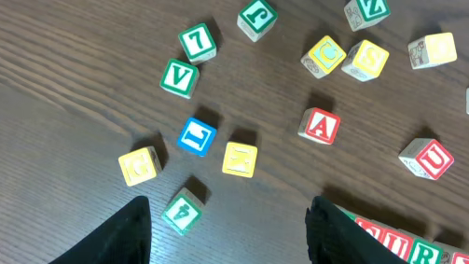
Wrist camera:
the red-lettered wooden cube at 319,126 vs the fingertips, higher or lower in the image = higher
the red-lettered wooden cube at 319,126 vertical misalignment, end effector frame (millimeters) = down 77
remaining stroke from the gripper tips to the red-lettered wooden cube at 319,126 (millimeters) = 190
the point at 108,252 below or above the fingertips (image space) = below
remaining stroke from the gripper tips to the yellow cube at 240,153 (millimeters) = 175
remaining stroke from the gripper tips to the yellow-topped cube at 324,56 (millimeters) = 226
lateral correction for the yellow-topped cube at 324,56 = right
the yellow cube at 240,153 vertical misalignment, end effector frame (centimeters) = down 9.9
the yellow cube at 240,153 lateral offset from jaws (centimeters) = right 1.3
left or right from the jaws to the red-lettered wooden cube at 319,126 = right
